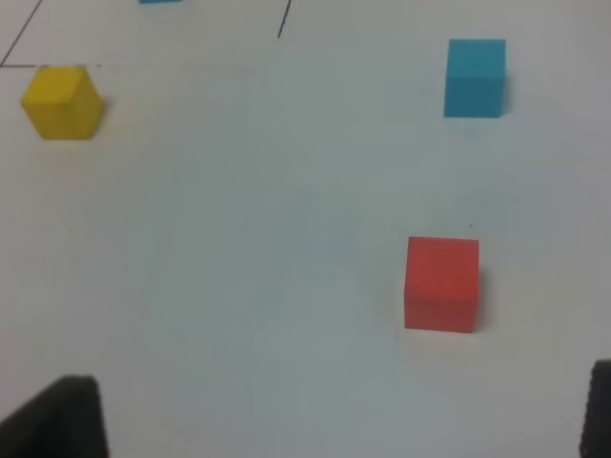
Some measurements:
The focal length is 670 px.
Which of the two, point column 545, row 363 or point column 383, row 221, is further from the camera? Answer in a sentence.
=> Between point column 545, row 363 and point column 383, row 221, the more distant from the lens is point column 383, row 221.
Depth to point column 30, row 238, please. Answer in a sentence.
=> Along the camera's viewing axis, point column 30, row 238 is 473 mm out.
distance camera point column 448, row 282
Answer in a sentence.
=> The range from the camera to point column 448, row 282 is 369 mm.
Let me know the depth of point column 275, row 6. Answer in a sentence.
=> The distance between the lens and point column 275, row 6 is 622 mm.
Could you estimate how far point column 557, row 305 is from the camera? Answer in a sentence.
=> The z-distance from the camera to point column 557, row 305 is 398 mm.
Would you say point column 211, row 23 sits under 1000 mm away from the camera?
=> yes
